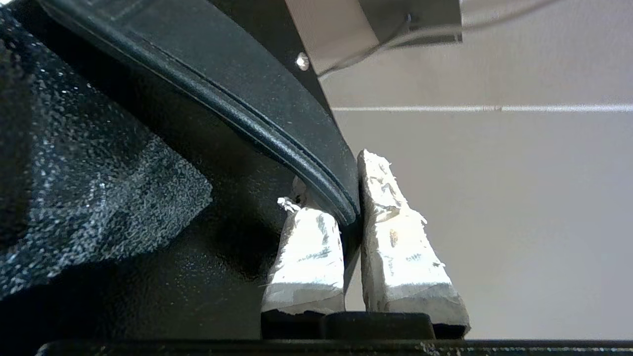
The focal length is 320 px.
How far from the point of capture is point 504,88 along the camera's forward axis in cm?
44.5

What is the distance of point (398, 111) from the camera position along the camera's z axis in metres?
0.592

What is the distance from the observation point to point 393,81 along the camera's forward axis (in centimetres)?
48.4

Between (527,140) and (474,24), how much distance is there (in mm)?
229

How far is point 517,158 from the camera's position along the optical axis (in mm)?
464

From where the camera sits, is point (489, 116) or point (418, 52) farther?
point (489, 116)

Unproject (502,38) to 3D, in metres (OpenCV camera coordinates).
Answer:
(0.203, -0.156, 0.342)

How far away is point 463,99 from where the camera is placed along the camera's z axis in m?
0.501

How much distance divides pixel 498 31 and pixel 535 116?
0.666 ft

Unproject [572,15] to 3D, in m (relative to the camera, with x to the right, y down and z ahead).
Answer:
(0.240, -0.156, 0.293)

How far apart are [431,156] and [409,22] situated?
10.18 inches

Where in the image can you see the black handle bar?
[277, 123]

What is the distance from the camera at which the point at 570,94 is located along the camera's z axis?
41.5 centimetres

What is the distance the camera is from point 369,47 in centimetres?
38.0

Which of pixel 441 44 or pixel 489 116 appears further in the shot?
pixel 489 116

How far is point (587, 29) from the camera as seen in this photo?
30.6 centimetres

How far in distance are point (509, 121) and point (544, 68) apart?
0.386ft
